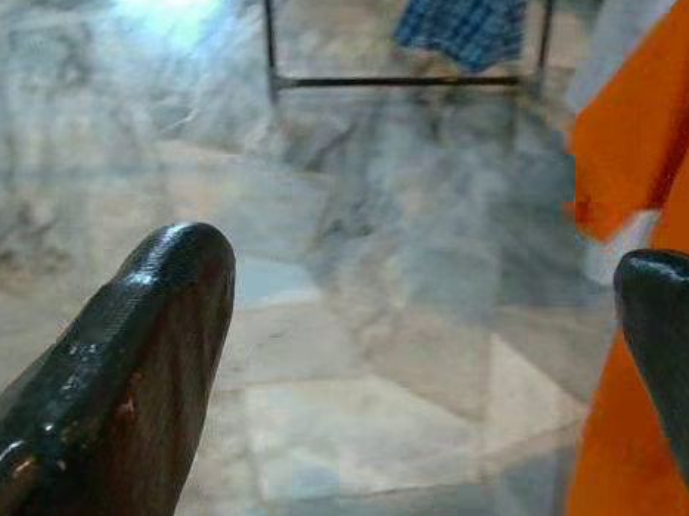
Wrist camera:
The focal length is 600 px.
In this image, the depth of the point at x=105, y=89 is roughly 1144 millimeters.
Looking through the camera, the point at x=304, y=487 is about 714 millimeters away.
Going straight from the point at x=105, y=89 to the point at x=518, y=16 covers 770 millimeters.
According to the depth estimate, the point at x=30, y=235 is 920 millimeters from the camera.
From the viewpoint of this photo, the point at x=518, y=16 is 874 millimeters away.
